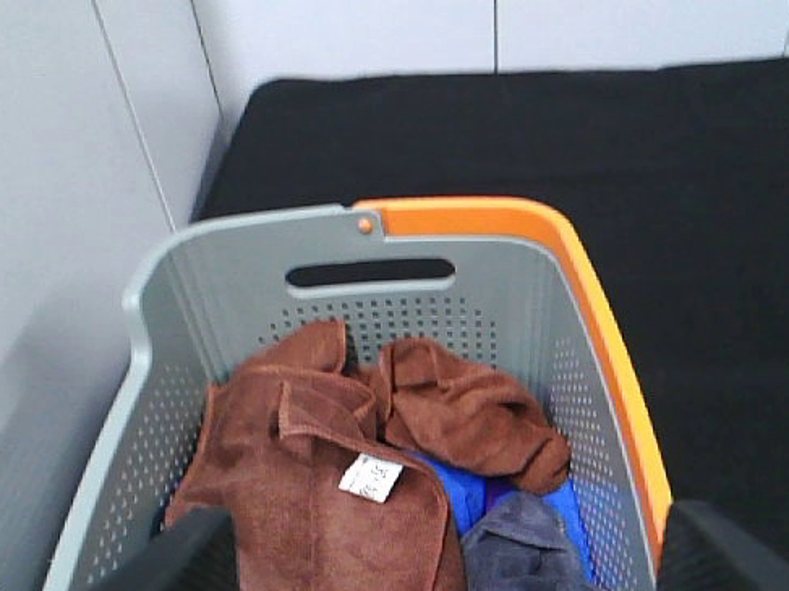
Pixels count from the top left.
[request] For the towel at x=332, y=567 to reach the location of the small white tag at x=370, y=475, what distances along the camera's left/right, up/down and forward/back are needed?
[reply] 1.5 centimetres to the right, then 4.1 centimetres up, then 4.3 centimetres forward
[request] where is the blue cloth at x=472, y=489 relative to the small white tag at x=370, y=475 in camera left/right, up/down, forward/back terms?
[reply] 6.0 centimetres to the right, then 1.8 centimetres down, then 5.8 centimetres forward
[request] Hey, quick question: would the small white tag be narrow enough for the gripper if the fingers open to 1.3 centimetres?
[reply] no
